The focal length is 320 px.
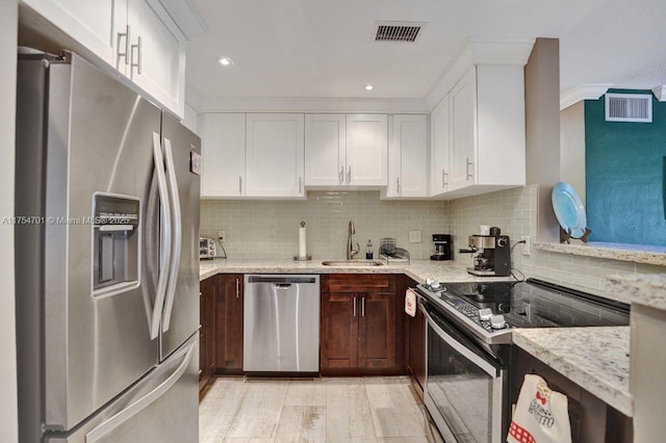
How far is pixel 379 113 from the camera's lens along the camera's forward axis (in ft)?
9.37

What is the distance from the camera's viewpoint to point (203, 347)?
2.27 meters

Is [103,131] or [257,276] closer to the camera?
[103,131]

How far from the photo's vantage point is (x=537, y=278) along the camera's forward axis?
1.88 meters

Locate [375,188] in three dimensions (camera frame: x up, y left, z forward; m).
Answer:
(0.31, -0.40, 2.99)

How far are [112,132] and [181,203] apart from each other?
466 mm

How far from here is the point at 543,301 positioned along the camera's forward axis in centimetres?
147

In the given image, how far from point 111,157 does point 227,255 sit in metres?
2.33

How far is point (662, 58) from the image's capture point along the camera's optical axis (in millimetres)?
2219

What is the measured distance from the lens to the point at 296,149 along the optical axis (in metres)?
2.85

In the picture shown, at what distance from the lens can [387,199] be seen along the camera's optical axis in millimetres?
3049

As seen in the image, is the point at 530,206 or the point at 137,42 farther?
the point at 530,206

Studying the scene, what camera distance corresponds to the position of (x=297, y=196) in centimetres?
287

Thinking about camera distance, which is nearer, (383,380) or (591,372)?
(591,372)

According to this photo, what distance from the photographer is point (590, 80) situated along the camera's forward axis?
8.46 feet

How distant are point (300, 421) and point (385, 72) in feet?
8.01

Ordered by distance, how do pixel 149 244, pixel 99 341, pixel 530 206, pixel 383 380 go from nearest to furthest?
pixel 99 341 < pixel 149 244 < pixel 530 206 < pixel 383 380

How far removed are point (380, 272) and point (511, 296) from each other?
1069 millimetres

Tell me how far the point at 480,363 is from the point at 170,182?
1.30 metres

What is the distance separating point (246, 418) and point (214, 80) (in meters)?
2.42

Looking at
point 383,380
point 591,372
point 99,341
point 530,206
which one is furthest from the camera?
point 383,380

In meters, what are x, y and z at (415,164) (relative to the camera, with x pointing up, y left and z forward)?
(0.52, -0.75, 2.87)

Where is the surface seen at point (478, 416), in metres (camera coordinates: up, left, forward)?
(-0.74, -0.55, 1.20)
